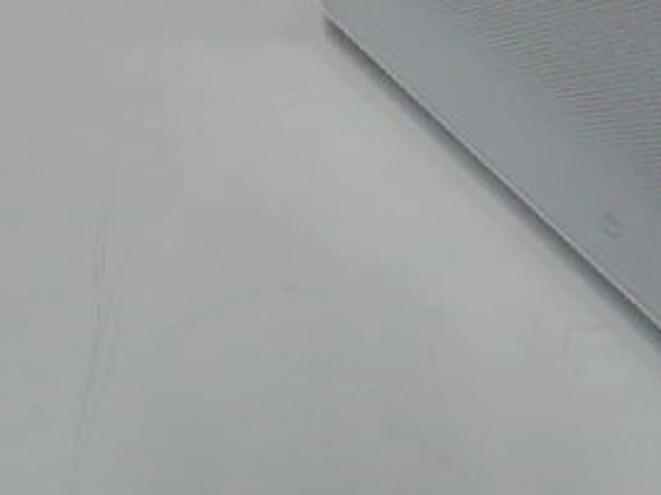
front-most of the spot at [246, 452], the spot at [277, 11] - the spot at [246, 452]
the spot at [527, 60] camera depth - 16.7 in
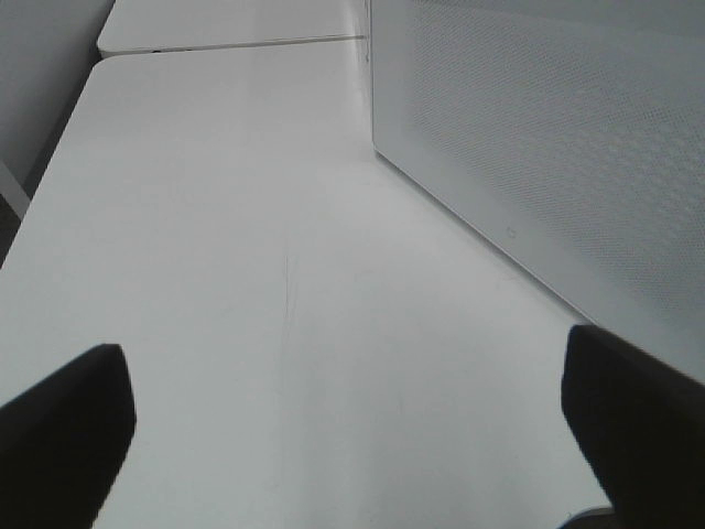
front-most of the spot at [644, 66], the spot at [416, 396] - the spot at [644, 66]
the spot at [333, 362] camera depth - 16.2 in
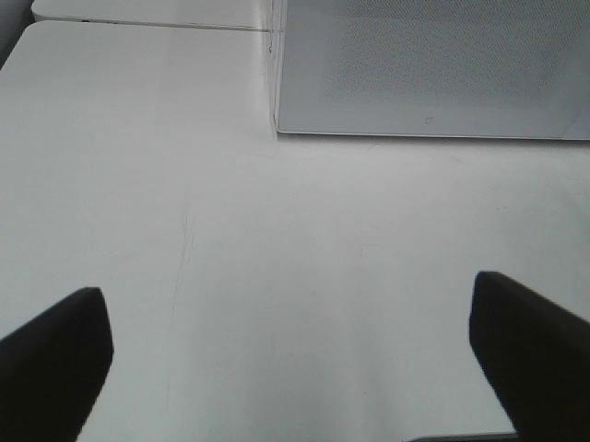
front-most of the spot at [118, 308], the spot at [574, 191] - the spot at [118, 308]
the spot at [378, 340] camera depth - 15.0 in
